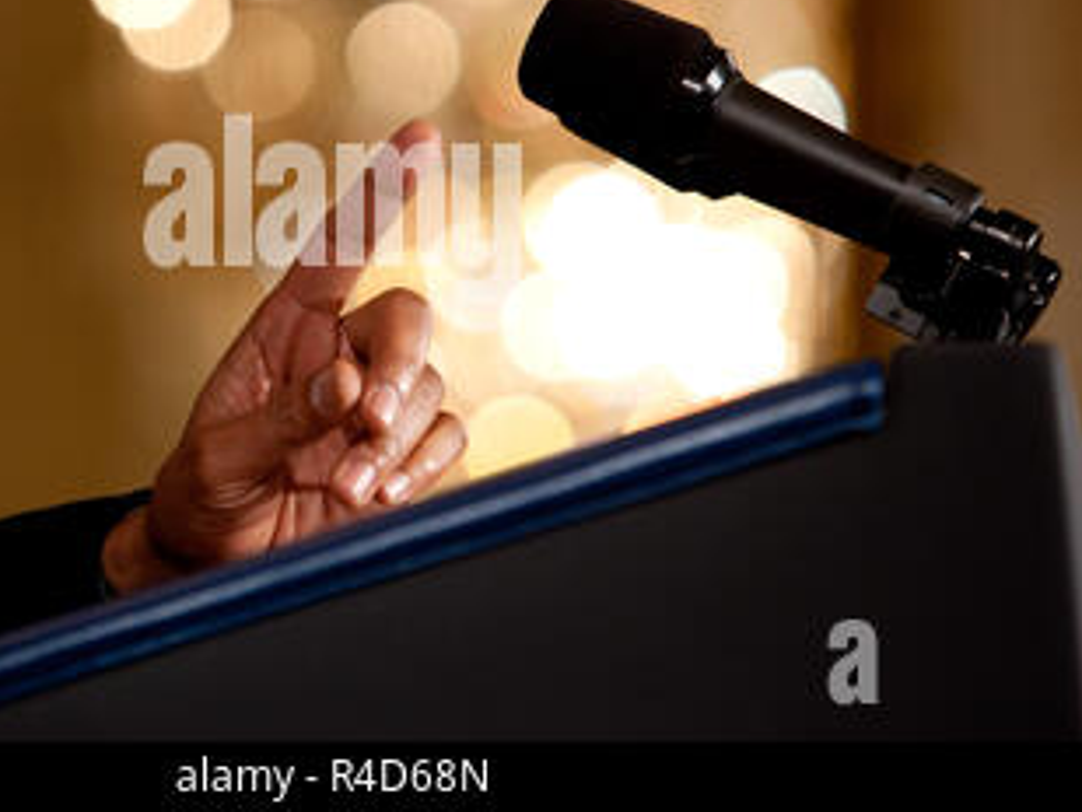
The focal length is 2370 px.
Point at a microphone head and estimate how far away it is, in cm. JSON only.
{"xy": [628, 82], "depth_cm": 85.0}
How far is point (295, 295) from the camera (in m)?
0.990
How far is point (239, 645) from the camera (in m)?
0.631
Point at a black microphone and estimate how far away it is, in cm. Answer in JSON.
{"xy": [786, 166], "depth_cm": 80.7}
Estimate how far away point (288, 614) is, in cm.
63.1
